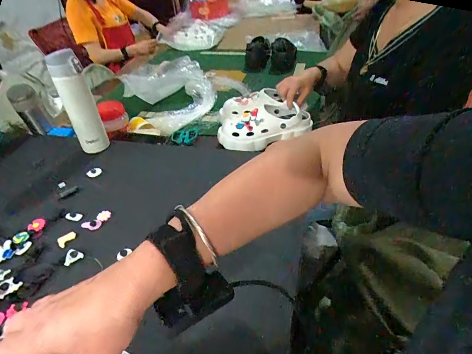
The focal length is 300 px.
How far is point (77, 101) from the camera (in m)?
0.66
